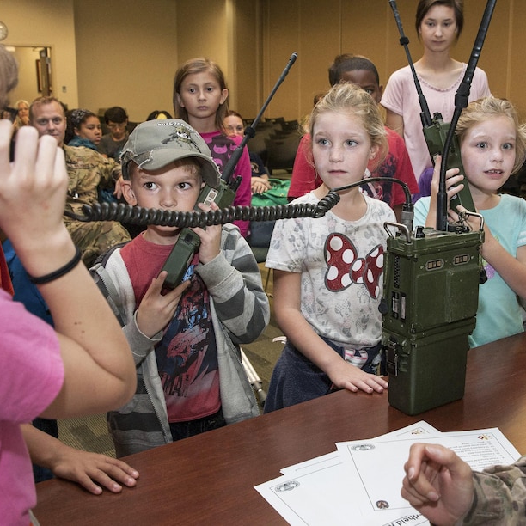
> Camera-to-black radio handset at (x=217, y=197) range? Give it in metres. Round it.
1.6 m, roughly.
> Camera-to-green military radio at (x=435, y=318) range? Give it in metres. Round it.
1.6 m, roughly.
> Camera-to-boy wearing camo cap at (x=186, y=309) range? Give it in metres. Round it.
1.9 m, roughly.
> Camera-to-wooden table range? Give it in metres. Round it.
1.5 m, roughly.
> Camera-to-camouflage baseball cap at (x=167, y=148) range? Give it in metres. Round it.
1.8 m, roughly.
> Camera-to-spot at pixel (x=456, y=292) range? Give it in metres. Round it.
1.6 m, roughly.
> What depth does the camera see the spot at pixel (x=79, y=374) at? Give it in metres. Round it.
Roughly 1.0 m.
